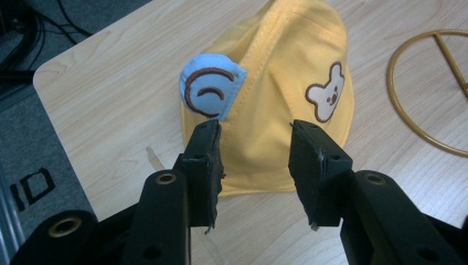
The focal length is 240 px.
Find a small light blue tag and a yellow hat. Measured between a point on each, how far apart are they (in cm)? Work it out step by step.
Small light blue tag: pixel (212, 78), depth: about 14.3 cm
Yellow hat: pixel (268, 78), depth: about 17.6 cm
Difference in the image plane: about 3.9 cm
Depth difference = 17.6 - 14.3 = 3.3 cm
Total distance = sqrt(difference in the image plane^2 + depth difference^2) = sqrt(3.9^2 + 3.3^2) = 5.1 cm
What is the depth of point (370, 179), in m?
0.072
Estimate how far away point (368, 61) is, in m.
0.285
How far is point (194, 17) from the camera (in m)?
0.327
